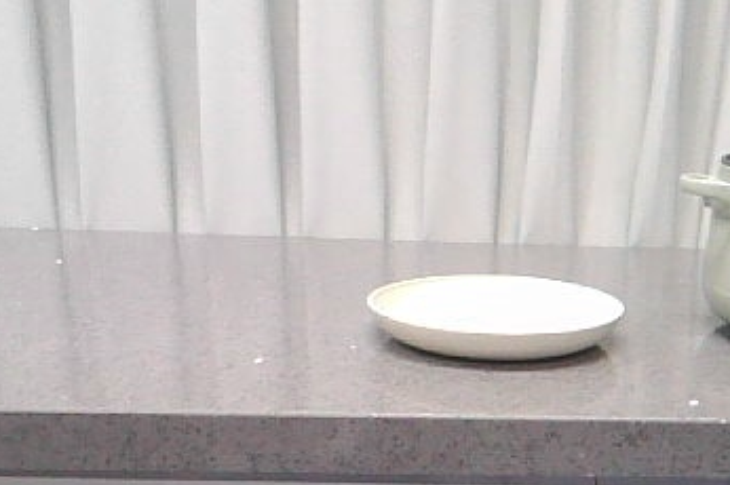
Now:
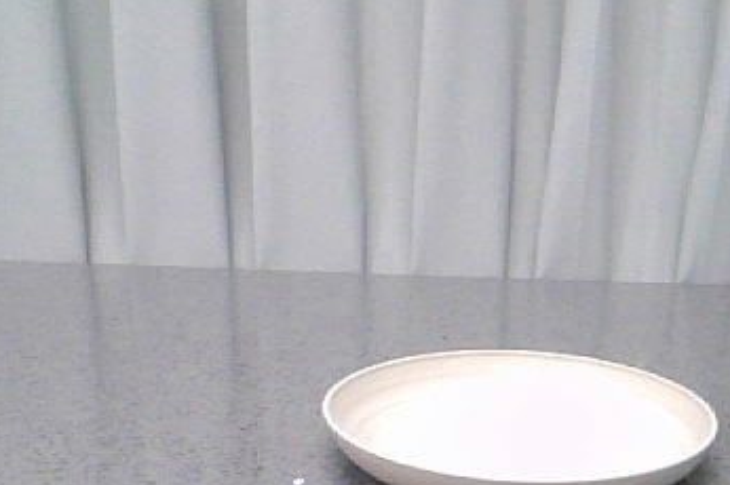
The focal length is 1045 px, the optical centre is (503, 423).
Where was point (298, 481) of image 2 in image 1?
[352, 346]
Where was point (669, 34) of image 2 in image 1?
[619, 56]
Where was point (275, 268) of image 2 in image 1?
[318, 238]
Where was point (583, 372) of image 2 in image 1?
[541, 289]
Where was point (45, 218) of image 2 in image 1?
[143, 199]
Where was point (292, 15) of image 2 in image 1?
[332, 44]
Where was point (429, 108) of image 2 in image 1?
[436, 113]
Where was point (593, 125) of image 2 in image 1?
[562, 125]
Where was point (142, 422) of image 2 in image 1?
[245, 320]
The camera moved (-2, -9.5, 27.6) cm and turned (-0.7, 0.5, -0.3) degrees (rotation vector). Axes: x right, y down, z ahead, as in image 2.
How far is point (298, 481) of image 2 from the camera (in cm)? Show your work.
In image 1: (352, 346)
Lens distortion: small
Without the rotation = (352, 346) rotated by (0.7, -0.5, 0.3) degrees = (343, 332)
Disparity in y = 332 - 481 = -149 px
Pixels from centre = 332 - 423 = -91 px
Depth = (focal length · move down - pixels from centre · move ahead) / disparity = (1045 · (-9.5) - (-91) · 27.6) / (-149) = (-9927.5 - (-2511.6)) / (-149) = -7415.9 / (-149) = 49.8 cm
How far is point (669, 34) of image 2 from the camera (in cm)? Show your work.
In image 1: (619, 56)
Lens distortion: small
Without the rotation = (619, 56) rotated by (0.7, -0.5, 0.3) degrees = (612, 43)
Disparity in x = 612 - 669 = -57 px
Pixels from centre = 612 - 503 = 109 px
Depth = (focal length · move right - pixels from centre · move ahead) / disparity = (1045 · (-2) - 109 · 27.6) / (-57) = (-2090 - 3008.4) / (-57) = -5098.4 / (-57) = 89.4 cm
